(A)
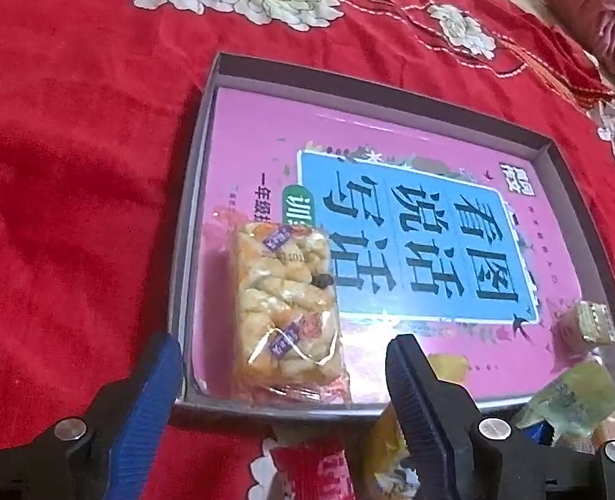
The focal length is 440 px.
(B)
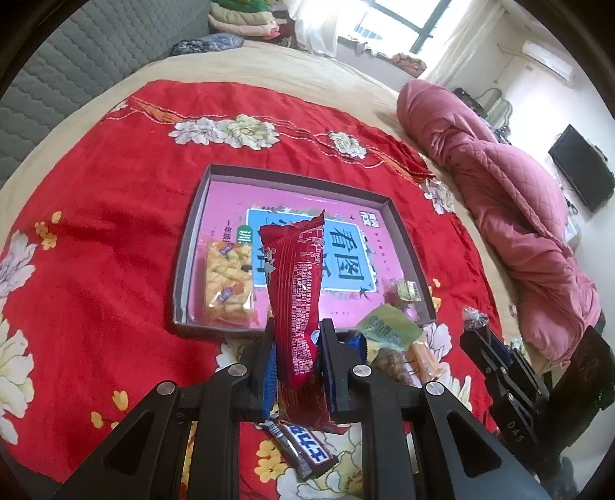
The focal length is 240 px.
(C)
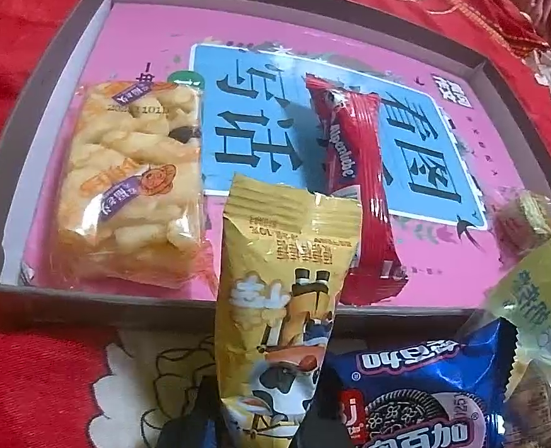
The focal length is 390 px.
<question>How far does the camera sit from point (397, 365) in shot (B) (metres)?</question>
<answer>Approximately 0.225 m.</answer>
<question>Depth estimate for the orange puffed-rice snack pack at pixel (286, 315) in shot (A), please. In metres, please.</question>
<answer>0.189 m from the camera.</answer>
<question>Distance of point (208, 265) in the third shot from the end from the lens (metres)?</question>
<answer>I'd say 0.222 m.</answer>
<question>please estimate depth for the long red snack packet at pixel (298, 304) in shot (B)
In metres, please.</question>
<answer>About 0.098 m from the camera.</answer>
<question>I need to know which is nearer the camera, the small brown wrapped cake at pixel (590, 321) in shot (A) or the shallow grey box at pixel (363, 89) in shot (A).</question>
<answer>The small brown wrapped cake is closer to the camera.</answer>
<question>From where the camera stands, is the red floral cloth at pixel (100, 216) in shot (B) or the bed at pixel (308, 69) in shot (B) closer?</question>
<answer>It looks like the red floral cloth is nearer.</answer>
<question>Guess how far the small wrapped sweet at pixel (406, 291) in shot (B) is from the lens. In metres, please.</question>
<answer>Depth: 0.285 m.</answer>
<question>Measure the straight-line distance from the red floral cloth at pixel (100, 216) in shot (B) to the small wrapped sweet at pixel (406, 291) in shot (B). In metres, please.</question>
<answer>approx 0.398 m</answer>
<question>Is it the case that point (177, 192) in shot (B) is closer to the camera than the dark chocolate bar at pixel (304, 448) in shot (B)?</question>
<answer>nope</answer>
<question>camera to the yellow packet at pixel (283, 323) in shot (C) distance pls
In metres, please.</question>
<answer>I'd estimate 0.082 m.</answer>
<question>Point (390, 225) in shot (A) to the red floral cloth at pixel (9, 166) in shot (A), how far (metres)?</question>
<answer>Approximately 0.231 m.</answer>
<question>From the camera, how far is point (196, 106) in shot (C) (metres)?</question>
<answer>Maybe 0.142 m.</answer>
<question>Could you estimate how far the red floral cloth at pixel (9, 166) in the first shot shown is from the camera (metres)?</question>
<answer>Its depth is about 0.199 m.</answer>
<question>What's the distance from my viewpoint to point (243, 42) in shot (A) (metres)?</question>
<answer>It's about 0.328 m away.</answer>
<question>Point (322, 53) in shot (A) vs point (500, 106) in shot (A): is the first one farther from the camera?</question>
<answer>nope</answer>
